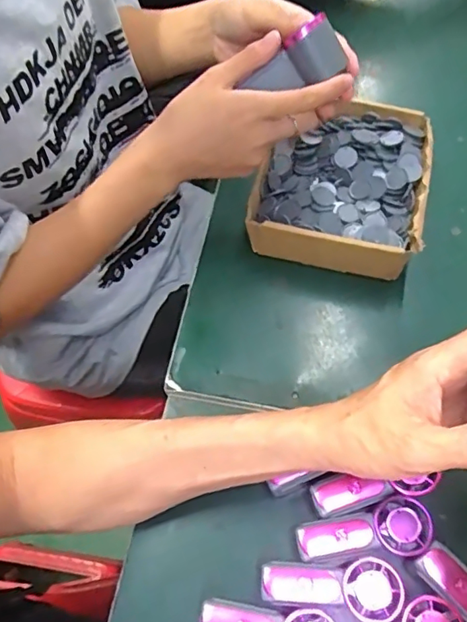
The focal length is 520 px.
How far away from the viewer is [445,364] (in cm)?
30.7

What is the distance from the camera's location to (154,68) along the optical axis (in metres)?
0.56

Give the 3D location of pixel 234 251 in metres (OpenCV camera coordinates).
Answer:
(0.001, -0.059, 0.519)

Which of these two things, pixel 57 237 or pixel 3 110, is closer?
pixel 3 110

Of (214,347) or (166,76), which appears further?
(166,76)

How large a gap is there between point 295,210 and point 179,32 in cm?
21.4

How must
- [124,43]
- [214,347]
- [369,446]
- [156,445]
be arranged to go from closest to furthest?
[369,446], [156,445], [214,347], [124,43]

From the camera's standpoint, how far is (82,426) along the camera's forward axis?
40.4 cm

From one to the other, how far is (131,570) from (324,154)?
16.27 inches

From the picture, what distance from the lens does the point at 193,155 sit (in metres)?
0.41

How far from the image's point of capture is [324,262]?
488 mm

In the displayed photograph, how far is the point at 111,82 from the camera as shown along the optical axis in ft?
1.79

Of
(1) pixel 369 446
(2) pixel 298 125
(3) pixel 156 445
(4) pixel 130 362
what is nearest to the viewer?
(1) pixel 369 446

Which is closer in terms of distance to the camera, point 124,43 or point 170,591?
point 170,591

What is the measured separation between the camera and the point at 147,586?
397mm

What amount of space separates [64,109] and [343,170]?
26.7 centimetres

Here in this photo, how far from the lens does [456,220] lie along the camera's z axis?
1.720ft

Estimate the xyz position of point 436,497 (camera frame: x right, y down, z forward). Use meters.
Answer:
(0.156, 0.144, 0.403)

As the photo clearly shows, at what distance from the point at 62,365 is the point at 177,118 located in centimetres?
32.2

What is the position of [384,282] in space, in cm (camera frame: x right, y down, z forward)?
(14.2, -2.6, 49.5)

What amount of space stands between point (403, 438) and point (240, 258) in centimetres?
26.9

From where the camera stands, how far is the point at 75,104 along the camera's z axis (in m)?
0.47

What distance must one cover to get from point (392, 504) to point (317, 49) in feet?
1.14
